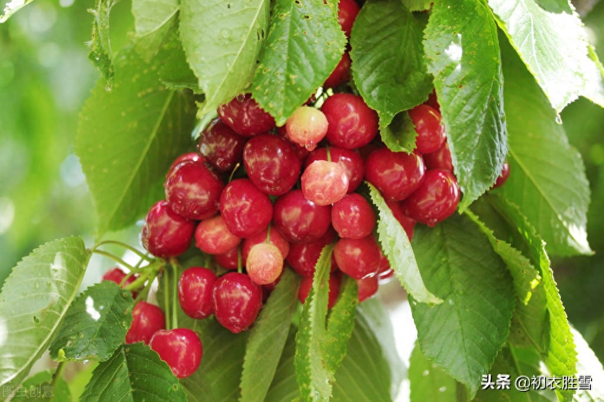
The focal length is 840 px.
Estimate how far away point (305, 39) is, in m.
0.27
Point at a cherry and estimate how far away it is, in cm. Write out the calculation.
Position in the image: (271, 163)
Edges: (254, 137), (289, 190)
Size in pixels = √((289 - 254)² + (190 - 137)²) = 64 px
Real size ≈ 2.2 cm
Depth = focal length · real size / size in pixels = 840 · 2.2 / 64 = 28.9 cm
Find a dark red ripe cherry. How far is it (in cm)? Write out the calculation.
Position in the image: (394, 172)
Edges: (365, 165), (423, 179)
Size in pixels = √((423 - 365)² + (179 - 165)²) = 60 px
Real size ≈ 2.1 cm
Depth = focal length · real size / size in pixels = 840 · 2.1 / 60 = 29.4 cm
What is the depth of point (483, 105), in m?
0.28
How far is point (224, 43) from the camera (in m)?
0.27
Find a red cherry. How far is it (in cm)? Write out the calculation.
Position in the image: (236, 301)
Edges: (235, 272), (237, 332)
Size in pixels = √((237 - 235)² + (332 - 272)²) = 60 px
Real size ≈ 2.2 cm
Depth = focal length · real size / size in pixels = 840 · 2.2 / 60 = 30.8 cm
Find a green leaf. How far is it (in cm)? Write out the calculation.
Position in the image: (543, 169)
Edges: (506, 46), (570, 254)
Size in pixels = √((570 - 506)² + (254 - 46)²) = 218 px
Real size ≈ 9.4 cm
Depth = focal length · real size / size in pixels = 840 · 9.4 / 218 = 36.2 cm
